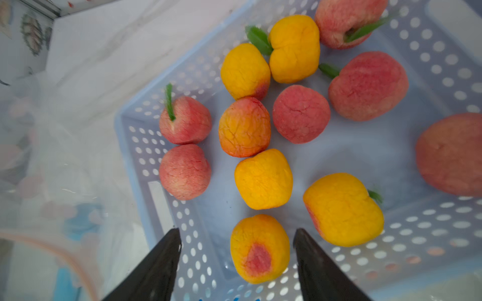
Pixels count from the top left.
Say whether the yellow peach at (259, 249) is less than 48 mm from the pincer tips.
Nope
